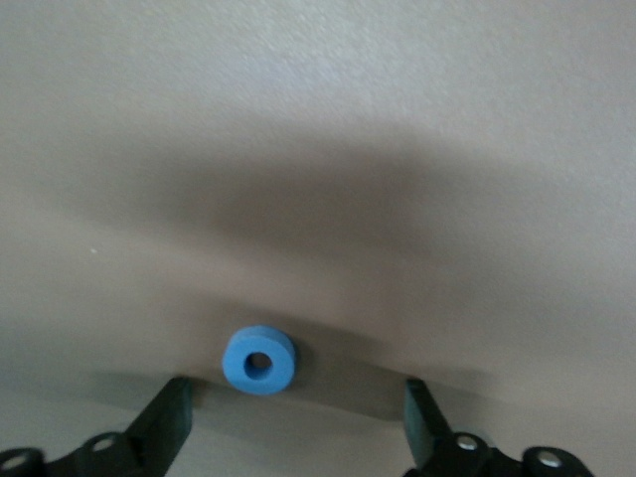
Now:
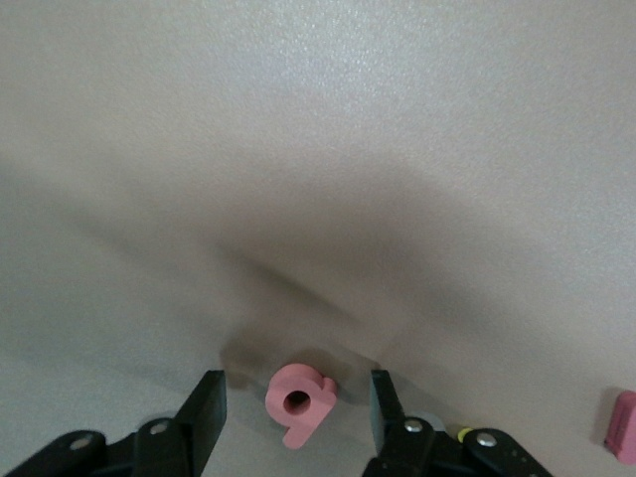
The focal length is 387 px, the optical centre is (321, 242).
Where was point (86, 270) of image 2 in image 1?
out of view
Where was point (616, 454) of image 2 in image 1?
out of view
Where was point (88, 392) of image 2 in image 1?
out of view
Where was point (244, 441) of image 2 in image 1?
out of view
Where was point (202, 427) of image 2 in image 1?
on the gripper
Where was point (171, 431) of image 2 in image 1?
on the gripper
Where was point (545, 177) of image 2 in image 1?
out of view
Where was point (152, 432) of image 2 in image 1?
on the gripper
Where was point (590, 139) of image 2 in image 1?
out of view
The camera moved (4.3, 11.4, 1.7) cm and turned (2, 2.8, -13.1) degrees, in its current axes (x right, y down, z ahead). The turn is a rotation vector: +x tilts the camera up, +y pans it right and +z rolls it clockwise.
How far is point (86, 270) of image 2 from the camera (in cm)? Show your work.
Match in image 1: out of view, so can't triangulate
Estimated depth ≈ 14.6 cm
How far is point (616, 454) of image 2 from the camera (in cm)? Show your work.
Match in image 1: out of view, so can't triangulate
Estimated depth ≈ 15.4 cm
